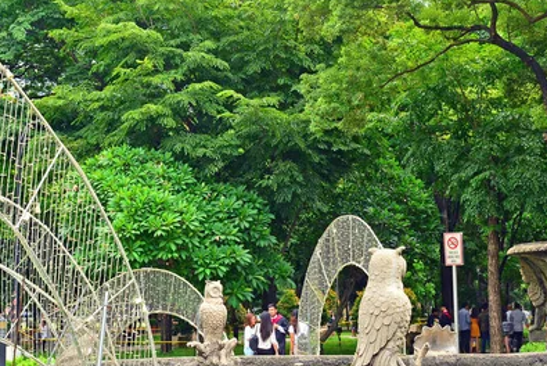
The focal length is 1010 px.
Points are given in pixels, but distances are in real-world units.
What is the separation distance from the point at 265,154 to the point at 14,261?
16578 mm

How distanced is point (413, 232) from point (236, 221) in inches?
334

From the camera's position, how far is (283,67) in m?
28.0

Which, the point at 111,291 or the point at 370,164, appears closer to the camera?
the point at 111,291

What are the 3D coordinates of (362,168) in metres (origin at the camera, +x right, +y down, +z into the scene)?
(2.53, -0.42, 28.80)

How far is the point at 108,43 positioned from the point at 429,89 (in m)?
8.76

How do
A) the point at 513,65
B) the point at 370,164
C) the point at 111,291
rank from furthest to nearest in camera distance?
the point at 370,164 > the point at 513,65 > the point at 111,291

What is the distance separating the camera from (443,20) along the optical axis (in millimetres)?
23936

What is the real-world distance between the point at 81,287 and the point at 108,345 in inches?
26.0

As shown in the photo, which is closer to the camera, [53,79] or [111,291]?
[111,291]

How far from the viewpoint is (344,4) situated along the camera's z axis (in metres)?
22.1

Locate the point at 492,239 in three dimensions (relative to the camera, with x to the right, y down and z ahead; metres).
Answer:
(5.61, 1.44, 25.96)

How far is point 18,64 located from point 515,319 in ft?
58.0

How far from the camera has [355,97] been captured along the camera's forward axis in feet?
75.8

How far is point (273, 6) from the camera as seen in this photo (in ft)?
90.7

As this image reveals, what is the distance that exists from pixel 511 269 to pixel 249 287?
14345 mm

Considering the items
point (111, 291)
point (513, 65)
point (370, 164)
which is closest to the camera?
point (111, 291)

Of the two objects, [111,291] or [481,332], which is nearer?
[111,291]

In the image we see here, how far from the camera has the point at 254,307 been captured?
37.0 meters

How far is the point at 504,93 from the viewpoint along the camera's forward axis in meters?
25.3

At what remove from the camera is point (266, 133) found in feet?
85.2

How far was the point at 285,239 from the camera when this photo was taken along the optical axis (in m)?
28.0

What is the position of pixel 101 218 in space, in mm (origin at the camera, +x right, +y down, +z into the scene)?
(-1710, 351, 10063)
